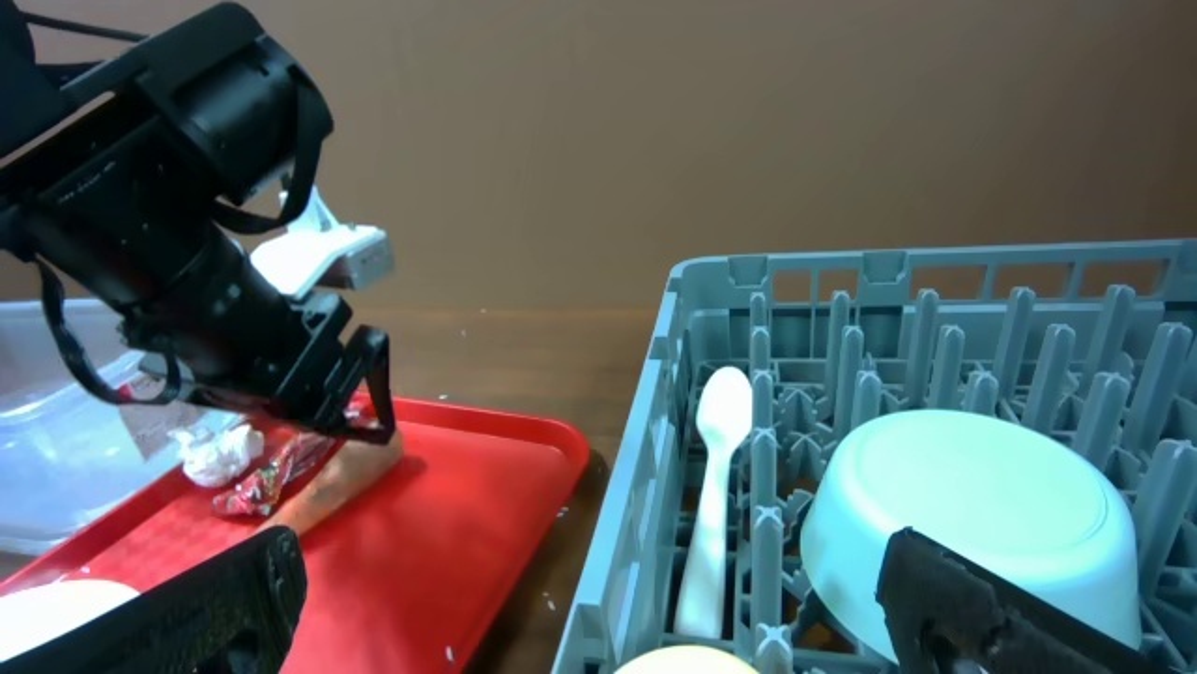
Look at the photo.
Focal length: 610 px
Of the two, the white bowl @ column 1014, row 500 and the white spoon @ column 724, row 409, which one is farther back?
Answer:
the white spoon
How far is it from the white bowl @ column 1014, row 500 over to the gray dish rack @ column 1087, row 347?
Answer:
240 mm
